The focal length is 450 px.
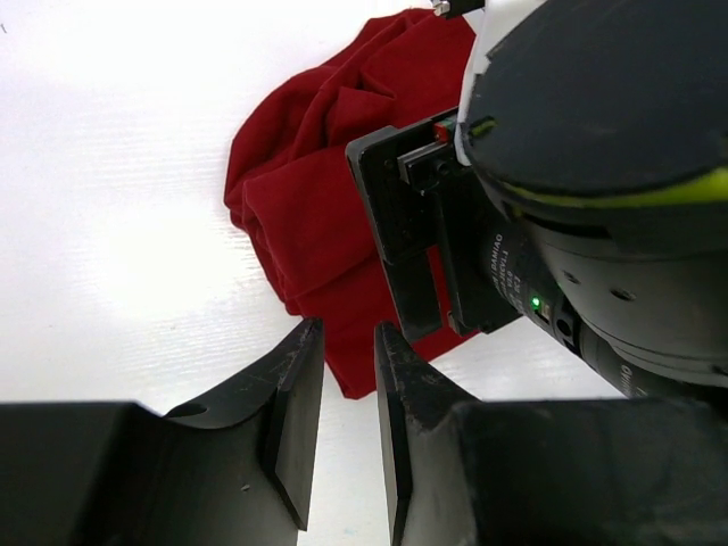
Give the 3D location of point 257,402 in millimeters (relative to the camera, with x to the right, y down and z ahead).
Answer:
(-20, 22, 80)

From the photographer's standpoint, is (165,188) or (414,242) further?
(165,188)

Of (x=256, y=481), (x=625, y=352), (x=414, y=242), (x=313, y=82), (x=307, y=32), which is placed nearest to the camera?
(x=256, y=481)

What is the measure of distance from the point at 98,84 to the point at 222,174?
102 millimetres

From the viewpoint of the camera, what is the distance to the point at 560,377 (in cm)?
34.0

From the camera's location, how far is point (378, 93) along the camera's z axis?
29.4cm

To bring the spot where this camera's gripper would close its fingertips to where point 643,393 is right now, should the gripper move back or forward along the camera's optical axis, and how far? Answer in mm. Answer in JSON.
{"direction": "back", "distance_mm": 41}

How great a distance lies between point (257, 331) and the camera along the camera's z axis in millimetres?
312

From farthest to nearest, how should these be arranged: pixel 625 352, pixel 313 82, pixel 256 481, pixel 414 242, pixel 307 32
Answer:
1. pixel 307 32
2. pixel 313 82
3. pixel 414 242
4. pixel 625 352
5. pixel 256 481

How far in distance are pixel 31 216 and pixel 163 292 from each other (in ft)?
0.326

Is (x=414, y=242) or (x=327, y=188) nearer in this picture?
(x=414, y=242)

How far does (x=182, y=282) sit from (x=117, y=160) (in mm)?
94

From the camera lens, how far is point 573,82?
0.198 ft

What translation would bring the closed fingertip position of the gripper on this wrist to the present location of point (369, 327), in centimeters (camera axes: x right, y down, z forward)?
(0.7, 1.7, 16.0)

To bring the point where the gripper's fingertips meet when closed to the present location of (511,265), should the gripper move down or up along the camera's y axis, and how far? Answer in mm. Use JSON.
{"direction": "up", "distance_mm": 21}

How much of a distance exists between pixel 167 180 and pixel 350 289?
147 mm

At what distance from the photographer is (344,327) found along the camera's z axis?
1.002ft

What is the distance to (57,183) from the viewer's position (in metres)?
0.297

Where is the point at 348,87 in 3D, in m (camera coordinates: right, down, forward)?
(-0.012, -0.122, 0.280)

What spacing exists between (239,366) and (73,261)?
0.433 feet

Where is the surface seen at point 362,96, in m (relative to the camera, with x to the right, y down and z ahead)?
(-0.003, -0.110, 0.265)

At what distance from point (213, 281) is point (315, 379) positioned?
196 mm

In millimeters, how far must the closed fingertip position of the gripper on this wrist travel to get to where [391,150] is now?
65

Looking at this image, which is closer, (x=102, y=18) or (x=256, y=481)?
(x=256, y=481)

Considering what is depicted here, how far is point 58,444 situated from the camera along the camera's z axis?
0.033m

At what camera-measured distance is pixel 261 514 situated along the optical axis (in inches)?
2.83

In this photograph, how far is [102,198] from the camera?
0.300 metres
